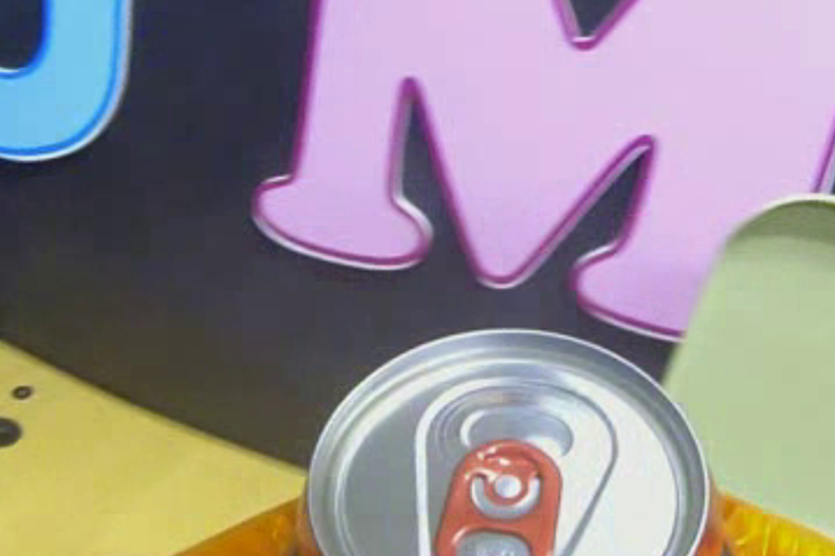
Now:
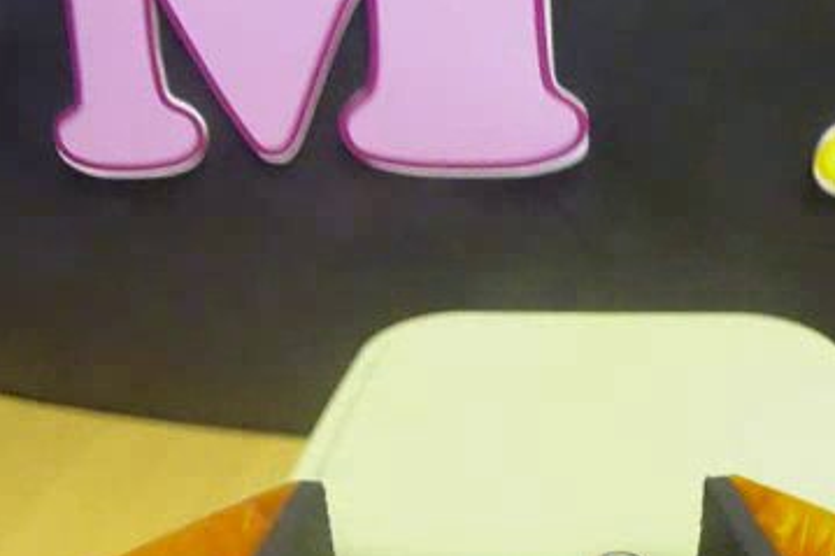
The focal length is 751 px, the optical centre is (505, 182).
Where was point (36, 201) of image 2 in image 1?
[207, 239]
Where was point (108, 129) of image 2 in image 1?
[318, 208]
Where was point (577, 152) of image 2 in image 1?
hidden
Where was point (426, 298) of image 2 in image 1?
hidden
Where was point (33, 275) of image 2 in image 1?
[180, 307]
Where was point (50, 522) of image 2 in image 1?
[129, 540]
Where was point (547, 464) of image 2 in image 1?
out of view
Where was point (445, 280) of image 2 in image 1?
hidden
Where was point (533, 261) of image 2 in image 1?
hidden
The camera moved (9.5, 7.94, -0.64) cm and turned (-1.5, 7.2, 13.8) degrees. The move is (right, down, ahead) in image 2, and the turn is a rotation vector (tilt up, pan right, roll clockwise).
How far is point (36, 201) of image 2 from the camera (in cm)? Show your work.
Match in image 1: (207, 239)
Lens distortion: too large to triangulate
Depth ~ 48.1 cm
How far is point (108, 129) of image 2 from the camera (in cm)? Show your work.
Match in image 1: (318, 208)
Lens distortion: too large to triangulate
Depth ~ 44.8 cm
